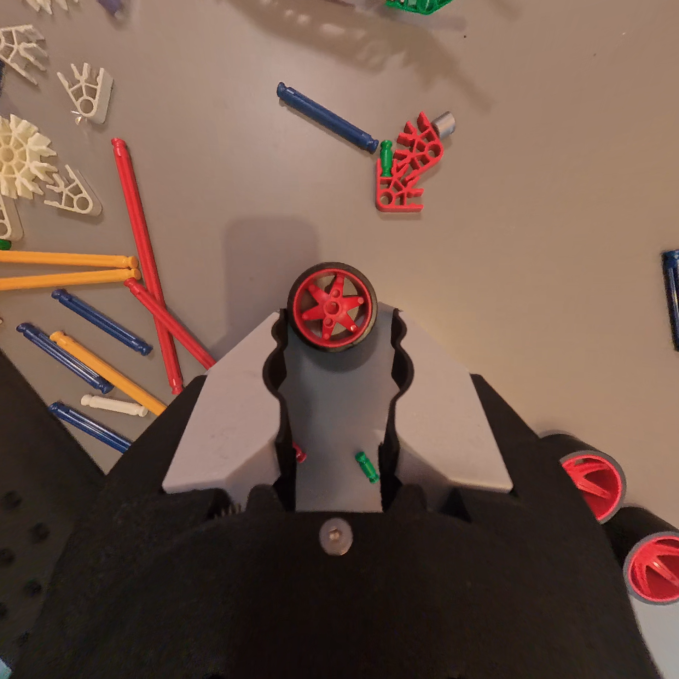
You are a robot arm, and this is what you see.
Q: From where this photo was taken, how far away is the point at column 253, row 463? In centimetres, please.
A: 6.5 centimetres
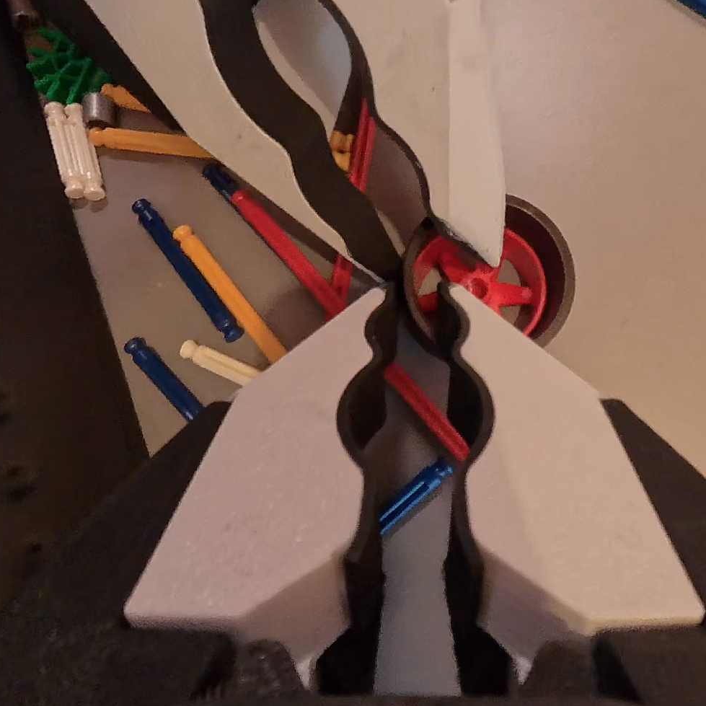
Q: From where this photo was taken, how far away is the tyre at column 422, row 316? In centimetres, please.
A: 14.7 centimetres
